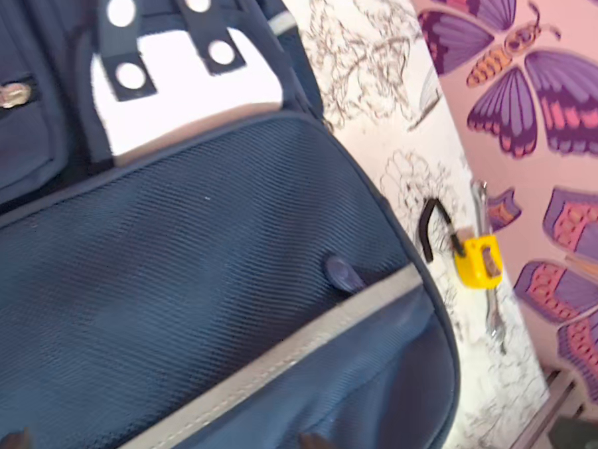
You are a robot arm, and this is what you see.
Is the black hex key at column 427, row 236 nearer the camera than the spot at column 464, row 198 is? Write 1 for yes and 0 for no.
1

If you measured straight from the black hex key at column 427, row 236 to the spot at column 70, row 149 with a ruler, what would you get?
roughly 0.418 m

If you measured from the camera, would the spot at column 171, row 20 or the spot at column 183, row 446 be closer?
the spot at column 183, row 446

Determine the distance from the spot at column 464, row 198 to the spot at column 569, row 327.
roughly 0.216 m

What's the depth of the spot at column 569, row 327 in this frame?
roughly 0.698 m

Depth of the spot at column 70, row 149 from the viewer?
roughly 0.189 m

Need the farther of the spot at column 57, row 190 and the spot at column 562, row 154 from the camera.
the spot at column 562, row 154

